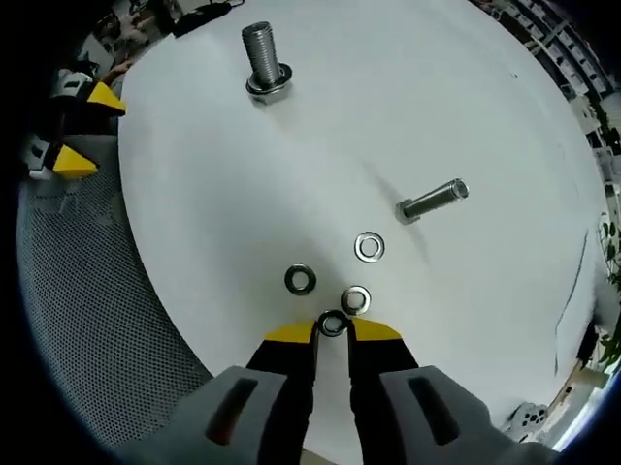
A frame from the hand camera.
Looking at this photo, what's the depth of the small steel washer at (x=334, y=323), in inches? Leave out the unit.

4.9

Looking at this photo, what's the depth of the spot at (x=396, y=295), in inches? Leave out the unit.

5.0

Looking at this photo, what's the depth of the white table at (x=467, y=107), in inches? Leave out the unit.

5.6

Looking at this photo, what's the depth of the spot at (x=172, y=158), in inches? Leave out the unit.

5.2

Looking at this photo, what's the depth of the spot at (x=306, y=80), in inches? Leave out the unit.

5.5

Looking at this photo, what's the depth of the slim bolt at (x=432, y=201), in inches? Leave out the unit.

3.5

Roughly how far is the white table at (x=467, y=107) from the spot at (x=260, y=184) in the actual scene, in inches? Leave out the unit.

8.5

